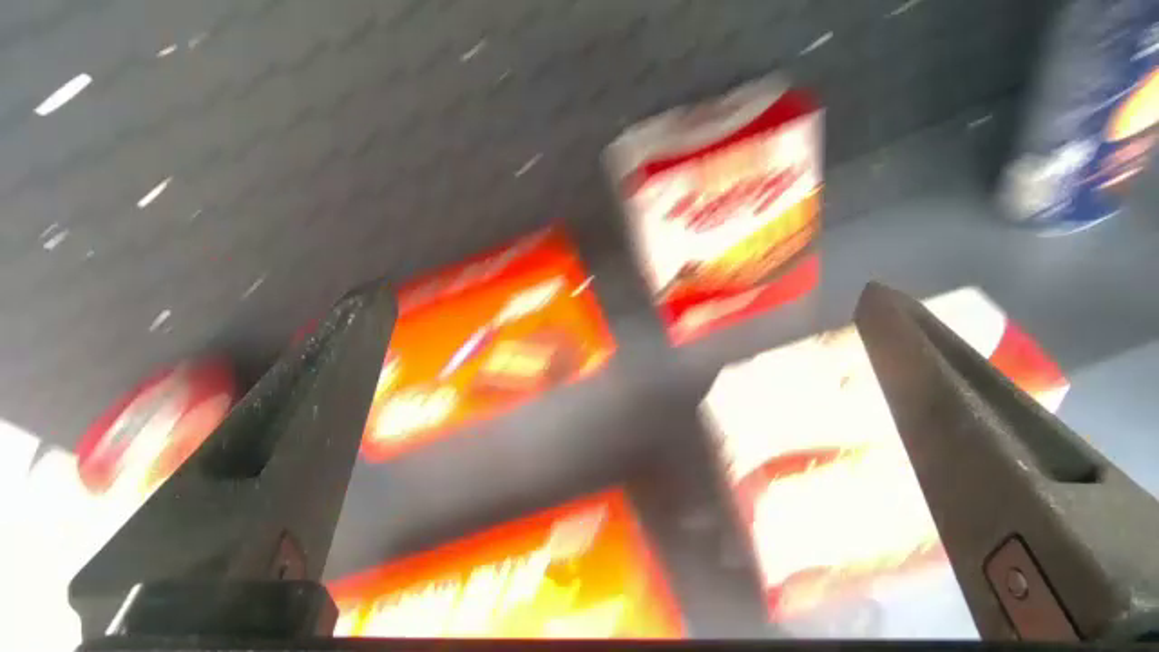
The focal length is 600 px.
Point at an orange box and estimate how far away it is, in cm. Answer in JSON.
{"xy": [500, 335], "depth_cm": 37.1}
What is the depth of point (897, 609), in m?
0.27
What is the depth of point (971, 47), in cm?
35.3
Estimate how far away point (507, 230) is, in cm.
36.5
